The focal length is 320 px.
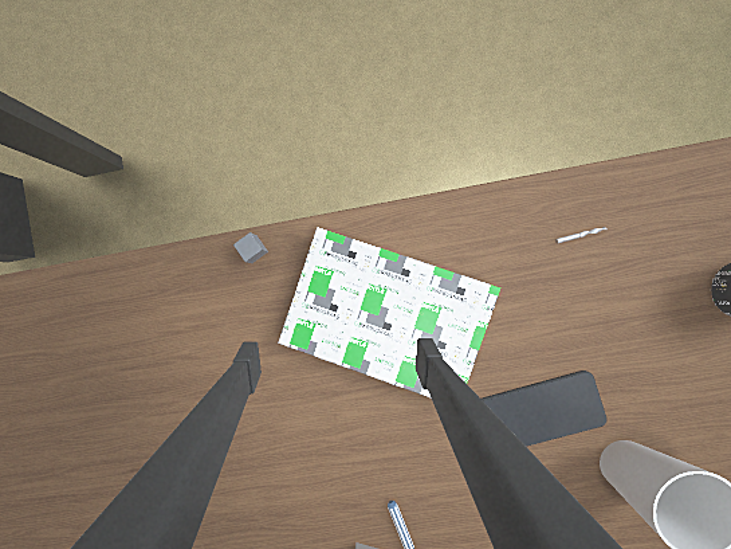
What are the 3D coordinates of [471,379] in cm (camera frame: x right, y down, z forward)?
(14.3, 14.6, 45.3)

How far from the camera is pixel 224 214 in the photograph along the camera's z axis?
1.366m

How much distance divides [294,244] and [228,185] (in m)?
1.092

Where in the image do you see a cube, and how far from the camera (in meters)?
(250, 247), 0.428 meters

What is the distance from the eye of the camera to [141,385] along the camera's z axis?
446 mm

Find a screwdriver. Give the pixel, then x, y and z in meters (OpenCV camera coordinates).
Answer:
(405, 540), at (0.053, 0.363, 0.431)

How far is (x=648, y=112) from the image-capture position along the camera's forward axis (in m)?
1.404

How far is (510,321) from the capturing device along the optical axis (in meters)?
0.457

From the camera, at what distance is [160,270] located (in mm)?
454

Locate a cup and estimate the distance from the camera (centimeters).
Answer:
(683, 506), 40.1 centimeters

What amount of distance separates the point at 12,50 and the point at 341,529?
2.280m

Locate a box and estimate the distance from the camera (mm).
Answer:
(384, 310), 416 mm

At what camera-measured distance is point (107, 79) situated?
1.384 metres

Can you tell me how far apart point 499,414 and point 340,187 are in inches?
44.21

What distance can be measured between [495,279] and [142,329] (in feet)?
1.674

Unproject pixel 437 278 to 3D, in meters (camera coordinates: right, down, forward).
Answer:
(0.089, 0.007, 0.418)

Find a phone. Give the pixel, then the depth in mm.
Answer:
(550,408), 445 mm

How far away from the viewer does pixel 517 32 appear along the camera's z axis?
1411mm

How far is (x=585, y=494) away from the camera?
0.449 meters
